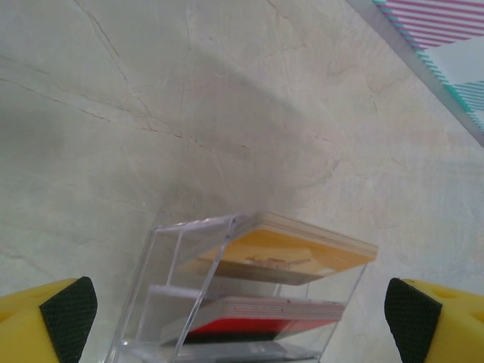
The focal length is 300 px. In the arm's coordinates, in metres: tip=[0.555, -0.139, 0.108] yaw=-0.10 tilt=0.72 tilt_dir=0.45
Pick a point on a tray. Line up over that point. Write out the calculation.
Tray: pixel (174, 257)
Spot straight below the gripper: (145, 236)
Error right in the picture: about 0.016 m
Error up in the picture: about -0.015 m
Picture right, in the arm's axes = (cos(yaw), sin(yaw)) = (cos(-0.10), sin(-0.10)) = (0.995, -0.100)
Picture up, in the arm's axes = (-sin(yaw), cos(yaw)) = (0.100, 0.995)
Move = error right * picture right + error up * picture up = 0.016 * (0.995, -0.100) + (-0.015) * (0.100, 0.995) = (0.014, -0.017) m
New position = tip + move = (0.555, -0.139) + (0.014, -0.017) = (0.569, -0.156) m
Distance to move = sqrt(0.014^2 + (-0.017)^2) = 0.022 m
Lined up before the move (within 0.02 m)? 0.022 >= 0.02, so no
